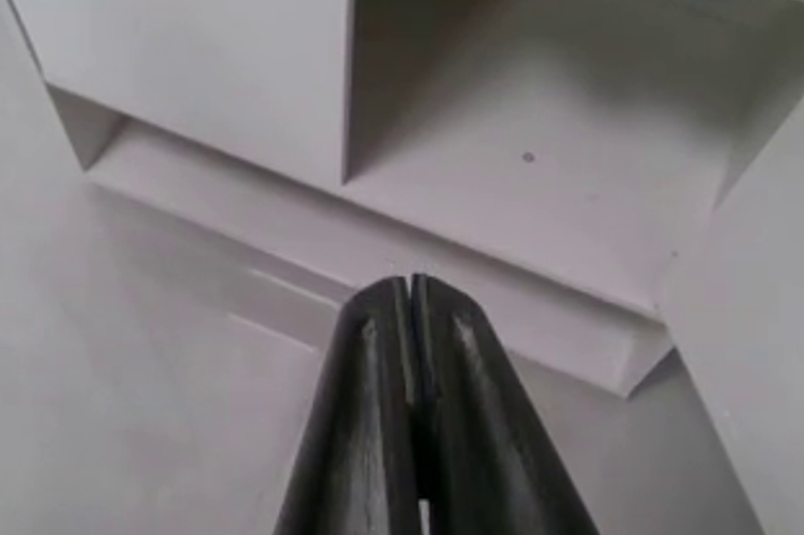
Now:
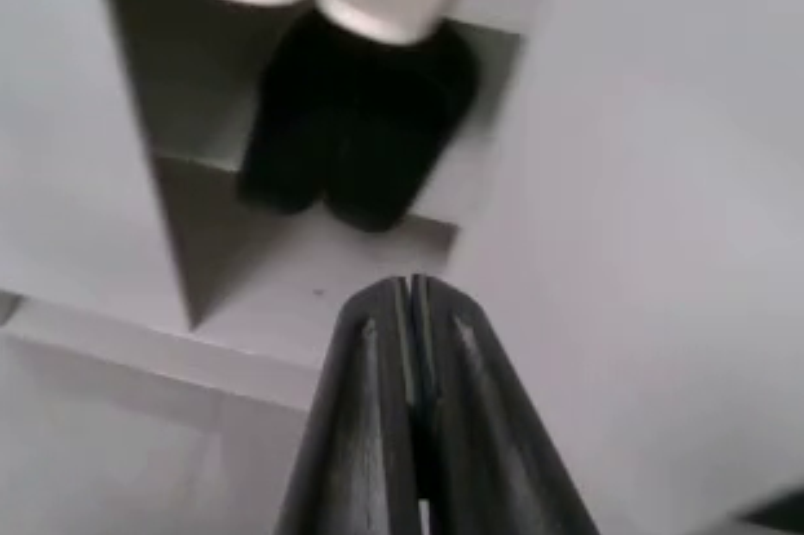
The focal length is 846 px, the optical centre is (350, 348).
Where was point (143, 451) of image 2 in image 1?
[244, 354]
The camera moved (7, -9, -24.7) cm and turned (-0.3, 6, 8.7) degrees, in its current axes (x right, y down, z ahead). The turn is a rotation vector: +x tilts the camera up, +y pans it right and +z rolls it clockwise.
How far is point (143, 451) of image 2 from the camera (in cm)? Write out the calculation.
Match in image 1: (244, 354)
Lens distortion: small
Without the rotation = (244, 354) rotated by (0.3, -6, -8.7) degrees = (155, 373)
Shift in y = 373 − 451 = -78 px
Pixels from centre = 373 − 348 = 25 px
Depth = (focal length × move down − pixels from centre × move ahead) / shift = (846 × (-9) − 25 × (-24.7)) / (-78) = (-7614 − (-617.5)) / (-78) = -6996.5 / (-78) = 89.7 cm
